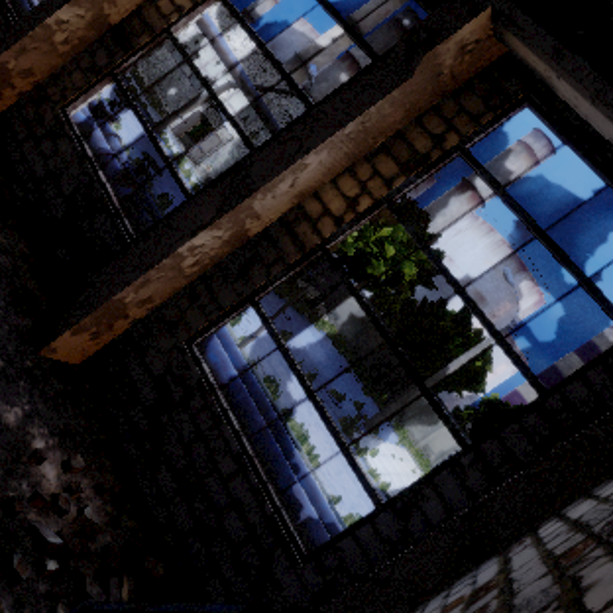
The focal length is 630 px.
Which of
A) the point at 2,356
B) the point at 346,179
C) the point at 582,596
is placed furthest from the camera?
the point at 346,179

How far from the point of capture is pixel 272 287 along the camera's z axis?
7719 mm

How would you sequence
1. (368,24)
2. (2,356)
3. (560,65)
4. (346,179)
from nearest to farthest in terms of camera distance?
(560,65), (2,356), (346,179), (368,24)

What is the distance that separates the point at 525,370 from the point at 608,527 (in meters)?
3.49

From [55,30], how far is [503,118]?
263 inches

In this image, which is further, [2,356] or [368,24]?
[368,24]

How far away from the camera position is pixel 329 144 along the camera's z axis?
23.3ft

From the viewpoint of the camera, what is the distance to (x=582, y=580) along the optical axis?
8.33ft

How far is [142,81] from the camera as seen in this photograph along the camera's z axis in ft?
127

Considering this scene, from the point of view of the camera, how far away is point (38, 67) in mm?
9420

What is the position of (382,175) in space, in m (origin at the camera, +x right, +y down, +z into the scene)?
(0.91, -1.63, 7.59)

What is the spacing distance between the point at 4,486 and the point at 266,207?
4.00 meters

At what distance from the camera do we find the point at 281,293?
33.8 metres

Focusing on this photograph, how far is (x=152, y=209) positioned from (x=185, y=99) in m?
27.6

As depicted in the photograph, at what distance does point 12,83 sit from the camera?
9.41 m

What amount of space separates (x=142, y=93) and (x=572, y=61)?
35313 mm

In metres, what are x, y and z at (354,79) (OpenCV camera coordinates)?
(0.62, -3.03, 8.06)

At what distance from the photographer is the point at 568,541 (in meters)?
3.68

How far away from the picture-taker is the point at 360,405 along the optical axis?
33.1 meters

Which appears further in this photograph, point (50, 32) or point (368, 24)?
point (368, 24)

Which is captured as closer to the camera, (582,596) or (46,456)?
(582,596)

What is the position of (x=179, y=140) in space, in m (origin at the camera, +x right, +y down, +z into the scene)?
(-8.00, -10.55, 38.19)

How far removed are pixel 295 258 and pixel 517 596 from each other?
5074mm
